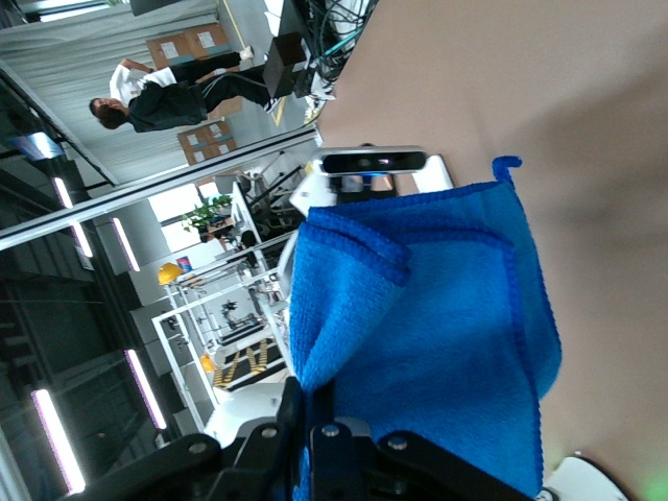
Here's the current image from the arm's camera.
Query: Has the point at (491, 392) got more than 30cm of space between it and the camera?
Result: No
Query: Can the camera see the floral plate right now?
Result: No
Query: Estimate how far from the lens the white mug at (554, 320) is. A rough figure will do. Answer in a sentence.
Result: This image doesn't seem to have a white mug in it.
Query: How much distance lies between the point at (409, 461) and the towel at (438, 333), point to point? A rough figure will do. Tell me briefly.
Result: About 7cm.
